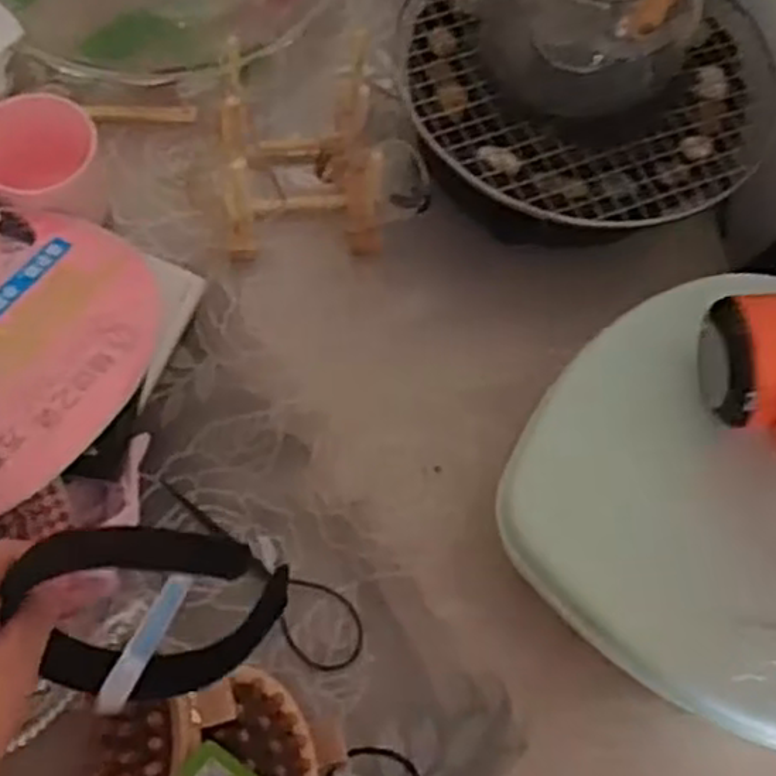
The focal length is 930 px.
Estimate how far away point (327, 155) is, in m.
0.639
